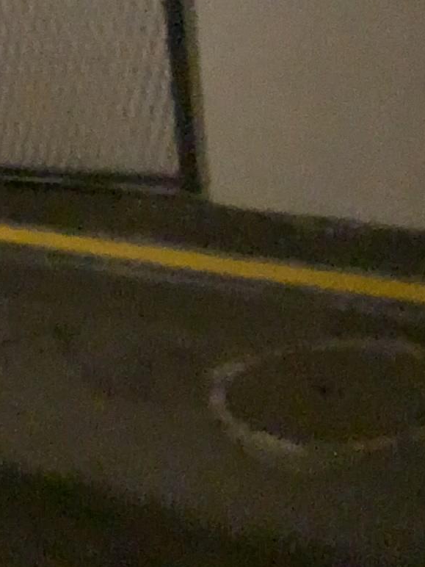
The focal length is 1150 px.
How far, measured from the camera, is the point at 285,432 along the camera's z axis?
3215 millimetres

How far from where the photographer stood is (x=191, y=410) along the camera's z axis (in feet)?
11.1

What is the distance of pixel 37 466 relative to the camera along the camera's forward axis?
10.2ft

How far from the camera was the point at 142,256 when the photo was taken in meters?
4.65

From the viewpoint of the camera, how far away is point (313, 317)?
3977 mm

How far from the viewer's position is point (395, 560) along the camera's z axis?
8.55 feet

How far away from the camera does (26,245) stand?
4.87 m
